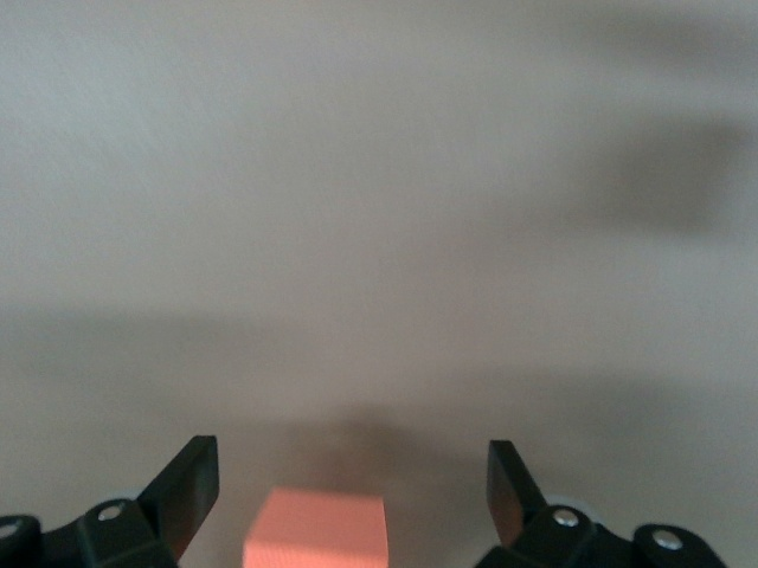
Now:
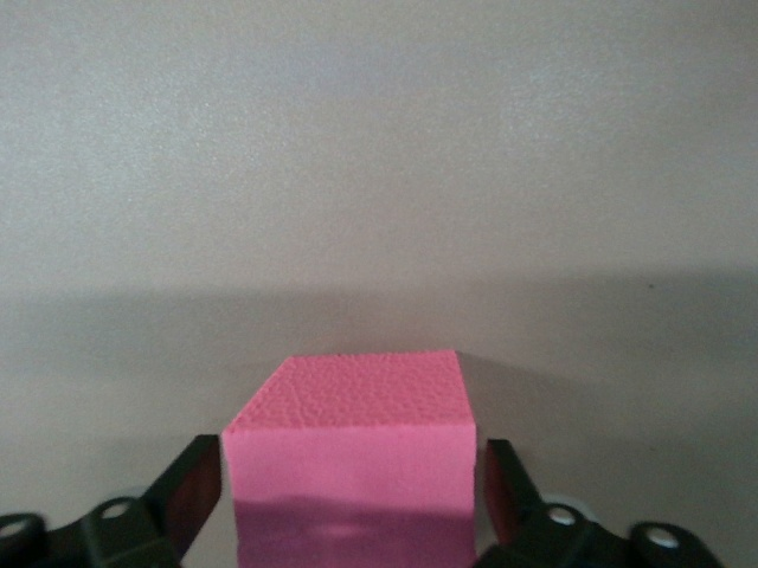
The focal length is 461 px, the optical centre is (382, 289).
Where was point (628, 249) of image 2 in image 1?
[544, 238]
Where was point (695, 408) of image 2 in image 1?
[570, 349]
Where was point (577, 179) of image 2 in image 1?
[521, 187]
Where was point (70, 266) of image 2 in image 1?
[163, 175]
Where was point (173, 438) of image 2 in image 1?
[211, 316]
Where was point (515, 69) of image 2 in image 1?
[495, 112]
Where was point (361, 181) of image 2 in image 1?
[386, 160]
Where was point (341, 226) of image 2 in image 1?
[367, 186]
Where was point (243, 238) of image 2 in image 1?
[297, 181]
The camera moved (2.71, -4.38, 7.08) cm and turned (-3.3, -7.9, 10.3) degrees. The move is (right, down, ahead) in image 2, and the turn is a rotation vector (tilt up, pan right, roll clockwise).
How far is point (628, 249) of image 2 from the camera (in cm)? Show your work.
Match in image 1: (544, 238)
Lens distortion: small
Without the rotation = (544, 238) rotated by (3.3, 7.9, -10.3) degrees = (606, 171)
Disparity in y = 171 - 249 = -78 px
Pixels from centre = 171 - 289 = -118 px
Depth = (focal length * move down - pixels from centre * move ahead) / disparity = (461 * (-4.38) - (-118) * 7.08) / (-78) = (-2019.18 - (-835.44)) / (-78) = -1183.74 / (-78) = 15.2 cm
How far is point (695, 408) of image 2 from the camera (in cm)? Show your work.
Match in image 1: (570, 349)
Lens distortion: small
Without the rotation = (570, 349) rotated by (3.3, 7.9, -10.3) degrees = (654, 283)
Disparity in y = 283 - 408 = -125 px
Pixels from centre = 283 - 289 = -6 px
Depth = (focal length * move down - pixels from centre * move ahead) / disparity = (461 * (-4.38) - (-6) * 7.08) / (-125) = (-2019.18 - (-42.48)) / (-125) = -1976.7 / (-125) = 15.8 cm
